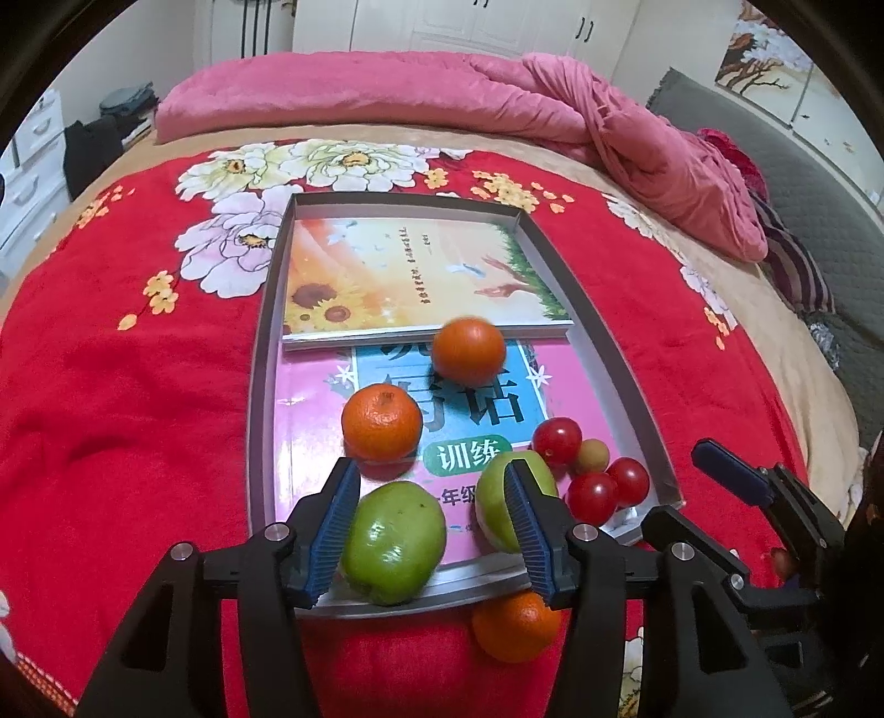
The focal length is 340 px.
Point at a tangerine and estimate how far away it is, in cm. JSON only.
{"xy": [382, 422], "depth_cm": 15.3}
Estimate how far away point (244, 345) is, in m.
0.189
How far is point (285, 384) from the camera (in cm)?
18.2
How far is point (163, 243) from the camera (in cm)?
21.5
